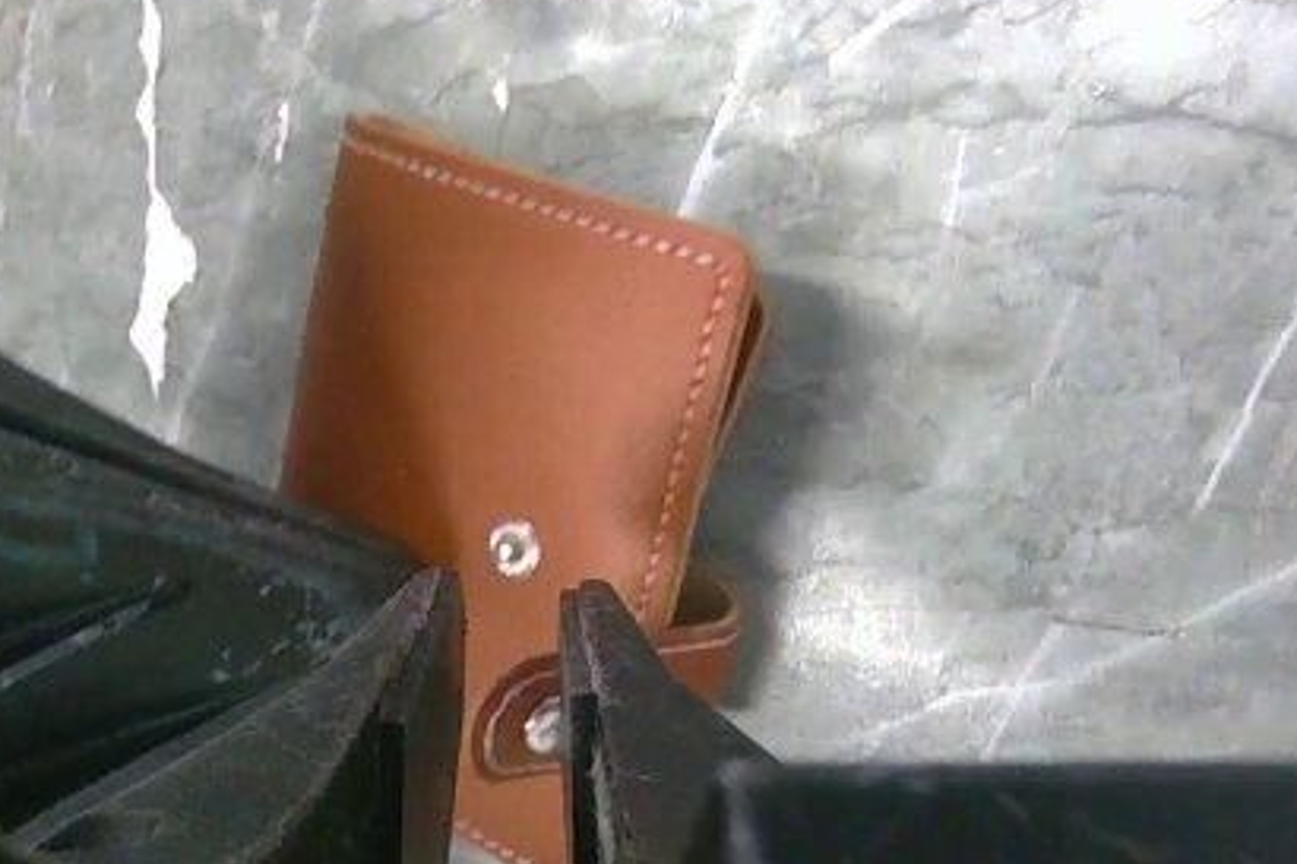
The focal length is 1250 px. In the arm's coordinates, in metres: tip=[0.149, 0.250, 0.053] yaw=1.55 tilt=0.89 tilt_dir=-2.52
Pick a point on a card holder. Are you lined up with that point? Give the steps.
Card holder: at (529, 349)
Spot straight below the gripper: (632, 549)
Gap right in the picture ≈ -0.017 m
Gap up in the picture ≈ 0.026 m
Picture right, in the arm's axes = (cos(yaw), sin(yaw)) = (cos(1.55), sin(1.55)) = (0.021, 1.000)
Picture up, in the arm's axes = (-sin(yaw), cos(yaw)) = (-1.000, 0.021)
Move = gap right × picture right + gap up × picture up = -0.017 × (0.021, 1.000) + 0.026 × (-1.000, 0.021) = (-0.026, -0.016) m
Goal = tip + move = (0.149, 0.250) + (-0.026, -0.016) = (0.123, 0.234) m
Length of the move = √((-0.026)² + (-0.016)²) = 0.031 m
Lined up (within 0.02 m)? 0.031 ≥ 0.02, so no
